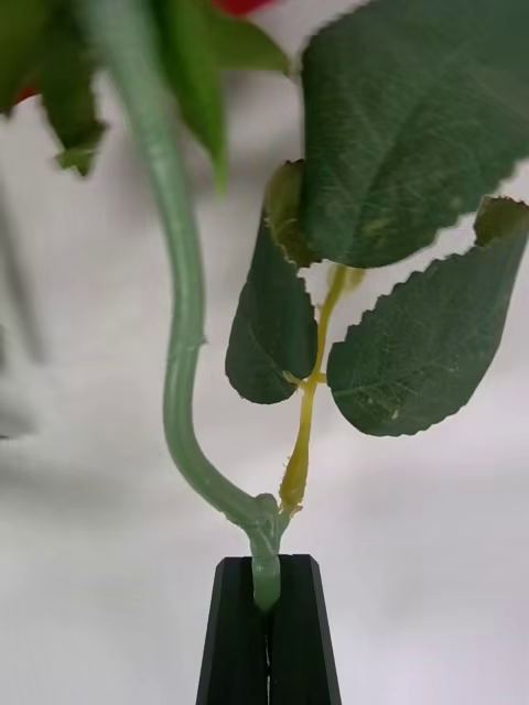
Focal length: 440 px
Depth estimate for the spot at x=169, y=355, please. about 0.128 metres
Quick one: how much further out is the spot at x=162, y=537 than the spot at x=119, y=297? about 0.028 metres
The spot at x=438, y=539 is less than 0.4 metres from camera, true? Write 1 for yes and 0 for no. 1
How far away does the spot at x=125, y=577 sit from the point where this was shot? about 0.159 metres
